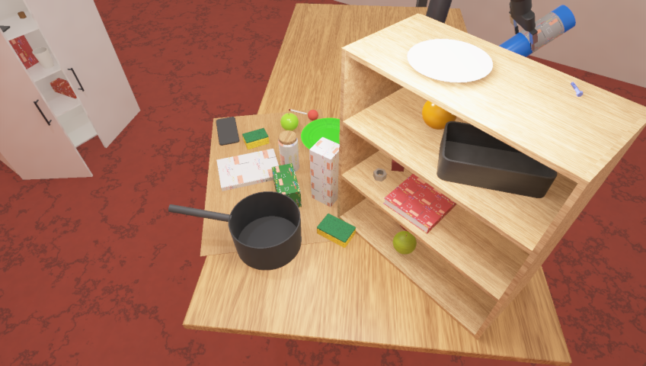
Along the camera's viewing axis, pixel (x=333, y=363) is 1.73 meters out.
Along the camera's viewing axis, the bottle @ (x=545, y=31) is 1.35 meters out.
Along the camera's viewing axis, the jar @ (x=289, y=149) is 1.28 meters out.
